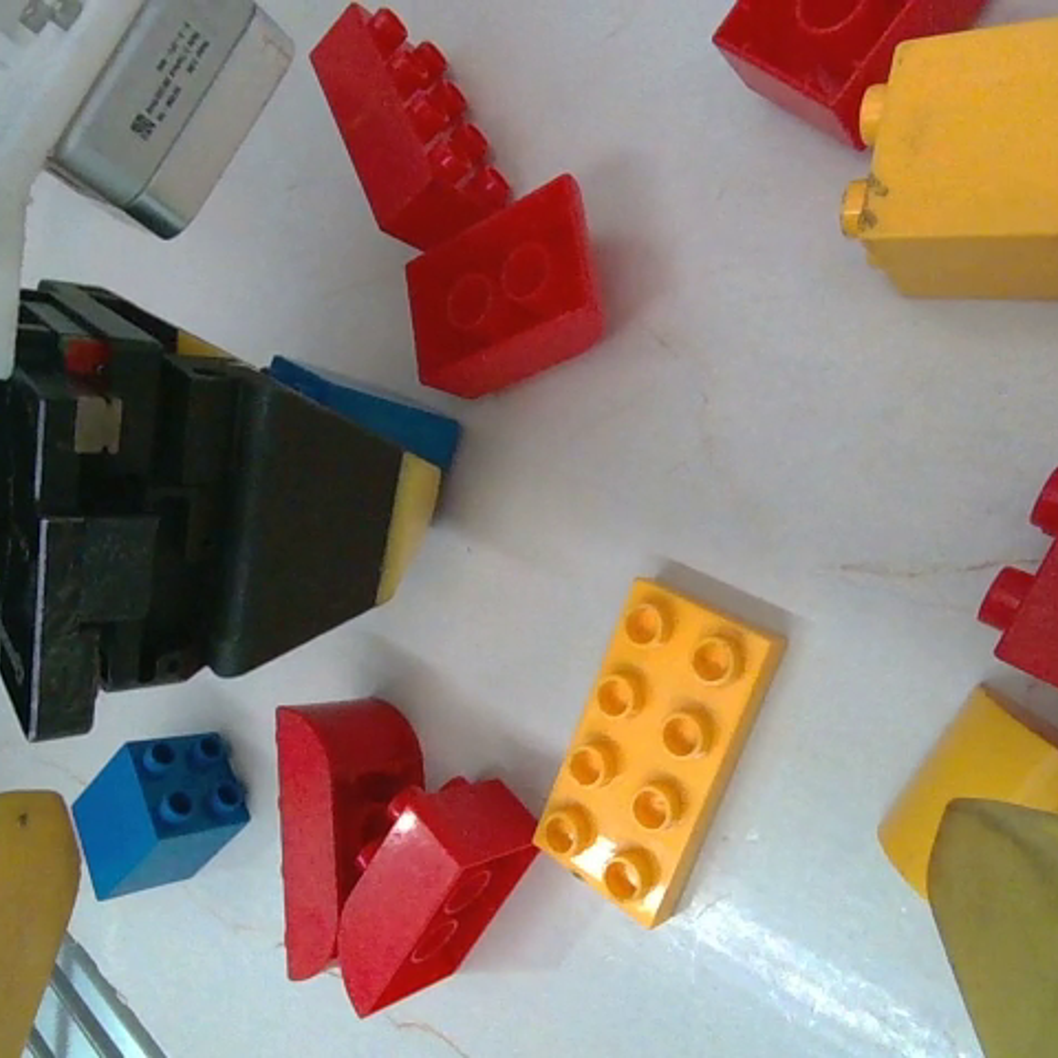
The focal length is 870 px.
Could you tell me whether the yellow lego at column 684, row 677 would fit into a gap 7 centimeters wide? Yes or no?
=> Yes
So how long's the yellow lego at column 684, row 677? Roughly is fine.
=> Roughly 6 centimeters
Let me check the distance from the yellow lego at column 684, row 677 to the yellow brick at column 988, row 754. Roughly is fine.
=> Roughly 5 centimeters
